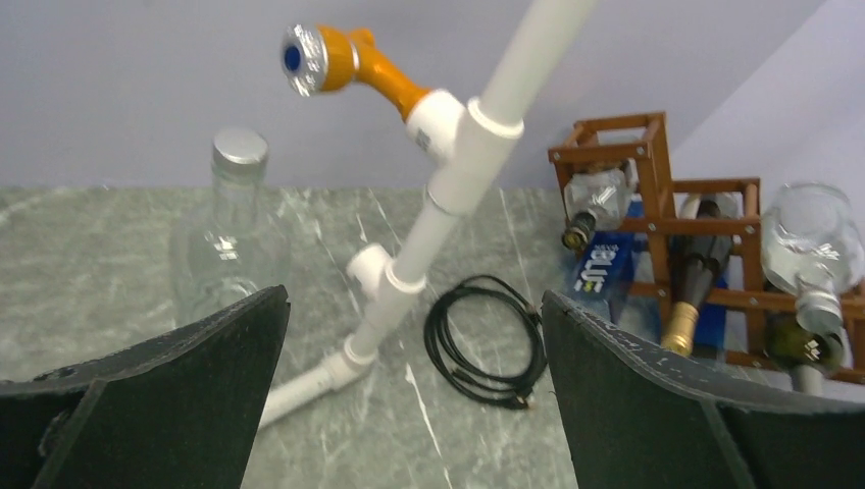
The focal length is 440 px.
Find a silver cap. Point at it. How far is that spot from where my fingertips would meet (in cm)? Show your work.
Where the fingertips would meet: at (413, 298), depth ~ 14.9 cm
Silver cap: at (242, 152), depth ~ 27.1 cm
Forward = object depth - fingertip depth = 27.1 - 14.9 = 12.2 cm
Right of the fingertips ~ -11.1 cm
Down from the fingertips ~ -7.6 cm
Distance = sqrt(forward**2 + right**2 + down**2) = sqrt(12.2**2 + (-11.1)**2 + (-7.6)**2) = 18.2 cm
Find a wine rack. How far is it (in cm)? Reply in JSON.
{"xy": [583, 155], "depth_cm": 56.7}
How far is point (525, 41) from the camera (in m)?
0.207
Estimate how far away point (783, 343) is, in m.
0.532
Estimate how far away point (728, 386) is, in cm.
7.1
